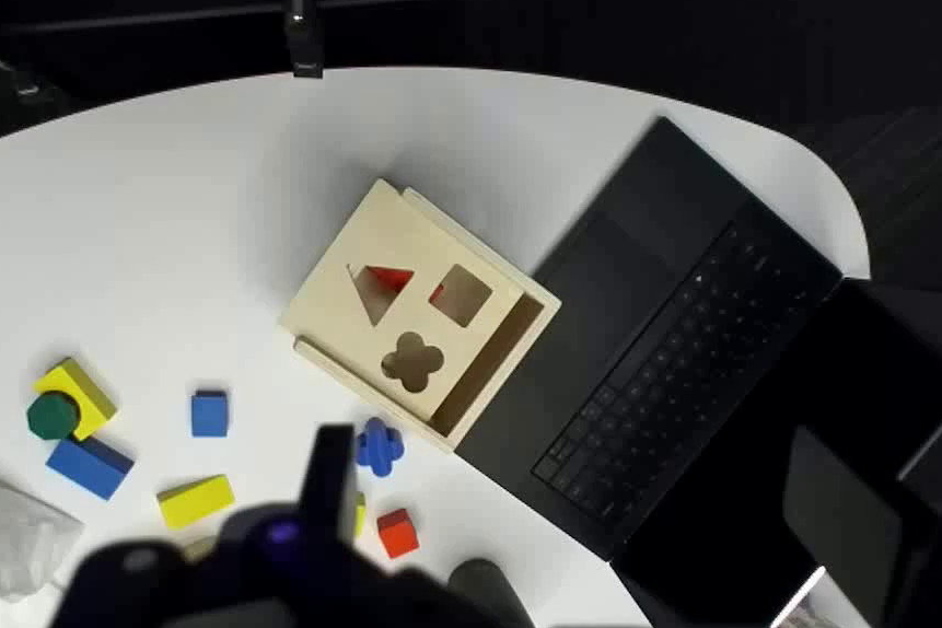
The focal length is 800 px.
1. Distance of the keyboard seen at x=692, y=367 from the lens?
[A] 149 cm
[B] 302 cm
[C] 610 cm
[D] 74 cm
[D]
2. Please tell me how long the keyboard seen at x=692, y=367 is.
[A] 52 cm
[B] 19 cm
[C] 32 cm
[C]
